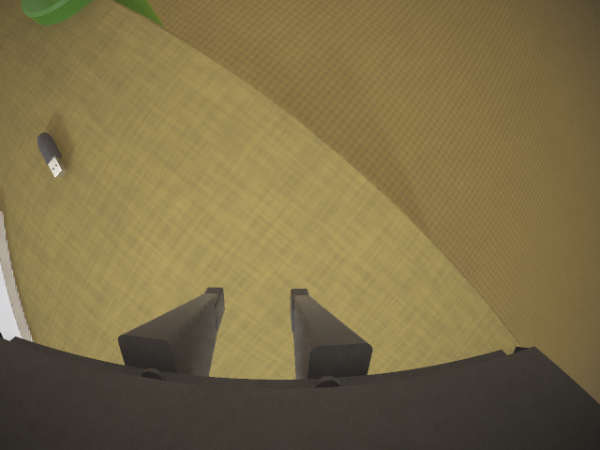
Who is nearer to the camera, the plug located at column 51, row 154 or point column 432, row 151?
the plug located at column 51, row 154
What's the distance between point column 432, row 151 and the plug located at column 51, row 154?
0.982 m
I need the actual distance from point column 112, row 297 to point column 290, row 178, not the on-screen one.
0.142 m
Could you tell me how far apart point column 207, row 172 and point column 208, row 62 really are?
0.069 m
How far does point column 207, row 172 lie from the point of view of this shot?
0.159 m
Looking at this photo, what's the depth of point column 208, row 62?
0.150 m
